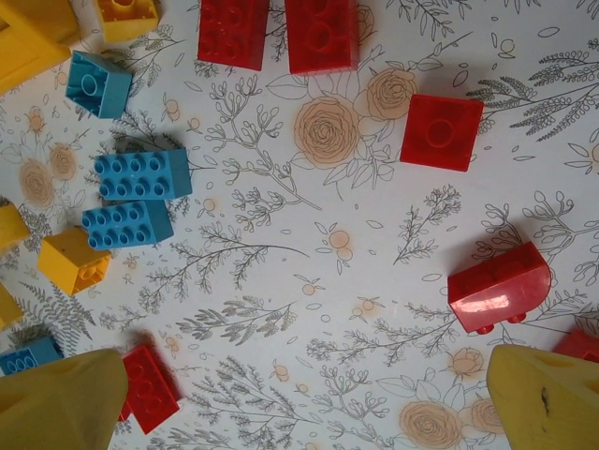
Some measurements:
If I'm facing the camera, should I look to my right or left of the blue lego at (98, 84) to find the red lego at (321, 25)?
Left.
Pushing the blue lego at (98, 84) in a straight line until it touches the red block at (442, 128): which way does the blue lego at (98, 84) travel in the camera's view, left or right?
Right.
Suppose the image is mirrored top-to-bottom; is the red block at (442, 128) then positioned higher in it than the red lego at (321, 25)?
Yes.
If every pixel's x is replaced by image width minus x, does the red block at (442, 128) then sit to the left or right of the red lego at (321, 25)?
Left.
